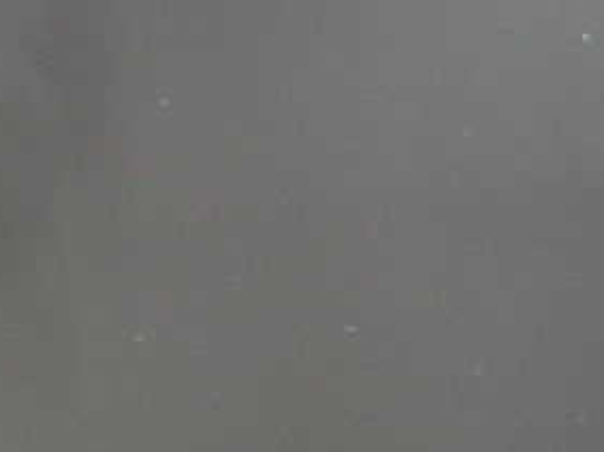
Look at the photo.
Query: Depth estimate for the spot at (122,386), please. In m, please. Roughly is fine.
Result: 0.37 m
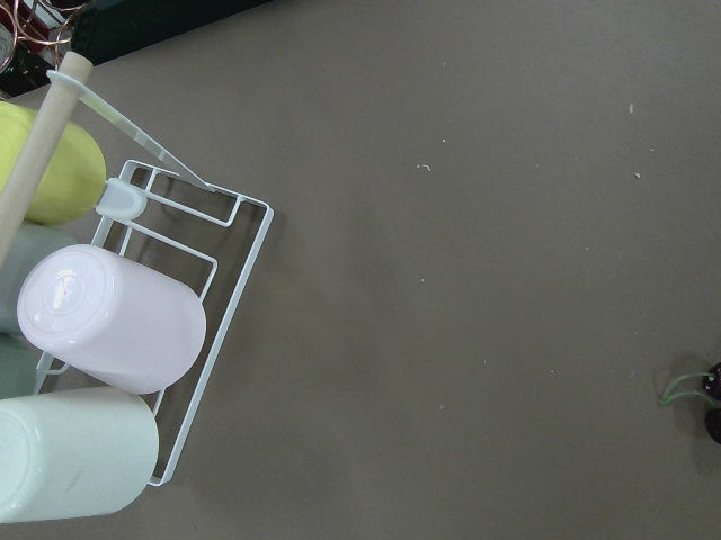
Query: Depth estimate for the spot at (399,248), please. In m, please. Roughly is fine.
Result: 0.41 m
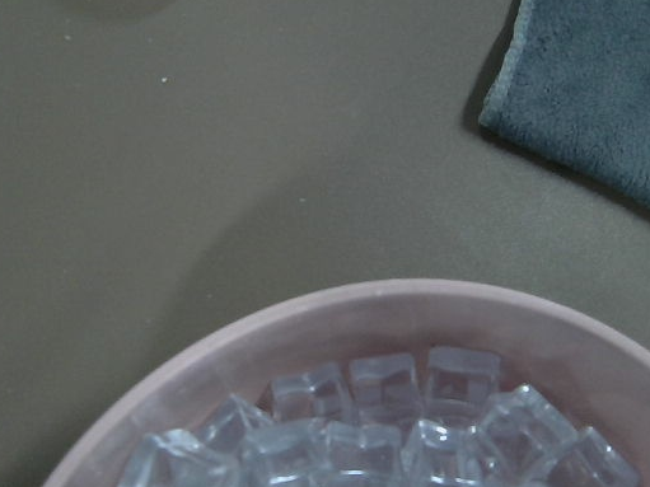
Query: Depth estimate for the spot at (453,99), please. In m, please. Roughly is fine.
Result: 0.25 m
